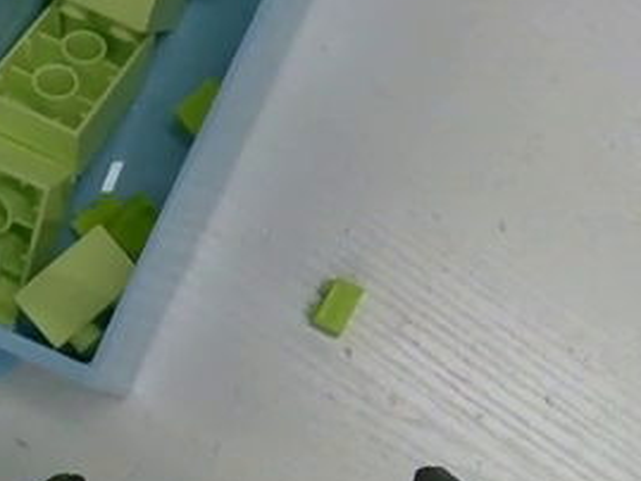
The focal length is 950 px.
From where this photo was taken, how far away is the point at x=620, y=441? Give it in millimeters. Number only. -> 294
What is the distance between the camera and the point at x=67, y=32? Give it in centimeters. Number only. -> 29.4
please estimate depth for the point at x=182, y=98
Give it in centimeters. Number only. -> 30.2
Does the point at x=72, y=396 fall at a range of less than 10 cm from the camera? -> No.
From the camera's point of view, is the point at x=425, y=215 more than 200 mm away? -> Yes.
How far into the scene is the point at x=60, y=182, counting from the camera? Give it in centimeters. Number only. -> 26.5
